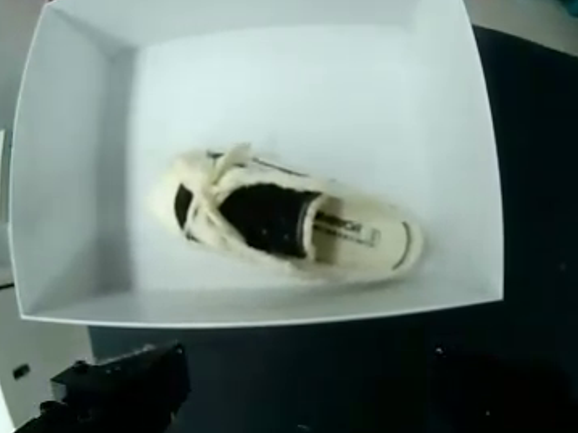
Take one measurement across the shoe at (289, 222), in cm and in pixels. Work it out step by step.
Real size ≈ 24.0 cm
Edge pixels: (167, 172), (408, 271)
Apparent size = √((408 - 167)² + (271 - 172)²) = 261 px
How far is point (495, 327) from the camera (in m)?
0.348
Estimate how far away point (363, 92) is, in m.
0.342
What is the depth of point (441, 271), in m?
0.315
